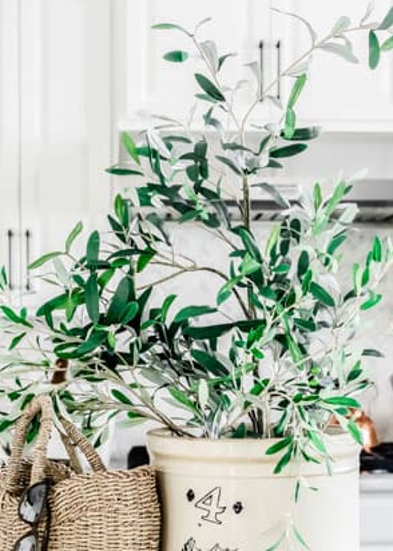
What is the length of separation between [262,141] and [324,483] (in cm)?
34

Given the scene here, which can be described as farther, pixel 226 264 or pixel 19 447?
pixel 226 264

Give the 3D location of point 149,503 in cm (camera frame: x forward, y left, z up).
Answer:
(102, 5, -22)

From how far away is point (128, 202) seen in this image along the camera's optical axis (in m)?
1.07

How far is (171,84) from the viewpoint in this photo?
3.23 meters

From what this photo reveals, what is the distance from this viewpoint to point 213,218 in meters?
1.05

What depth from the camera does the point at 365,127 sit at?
326 cm

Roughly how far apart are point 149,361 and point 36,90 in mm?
2431

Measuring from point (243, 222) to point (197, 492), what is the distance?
0.86 ft

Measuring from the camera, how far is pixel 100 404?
3.48 feet

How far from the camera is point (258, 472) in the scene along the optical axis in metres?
1.01

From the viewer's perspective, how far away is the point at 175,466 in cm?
104

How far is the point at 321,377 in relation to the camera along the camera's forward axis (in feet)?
3.32

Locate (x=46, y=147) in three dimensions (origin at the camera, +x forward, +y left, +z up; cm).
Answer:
(333, 46, 39)

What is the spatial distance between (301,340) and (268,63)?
235 centimetres

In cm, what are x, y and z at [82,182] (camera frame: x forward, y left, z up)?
(333, 35, 28)

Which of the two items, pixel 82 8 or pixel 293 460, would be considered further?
pixel 82 8

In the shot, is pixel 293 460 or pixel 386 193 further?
pixel 386 193

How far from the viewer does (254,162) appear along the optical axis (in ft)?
3.40

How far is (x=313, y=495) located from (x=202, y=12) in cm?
245

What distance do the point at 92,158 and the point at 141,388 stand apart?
235 cm
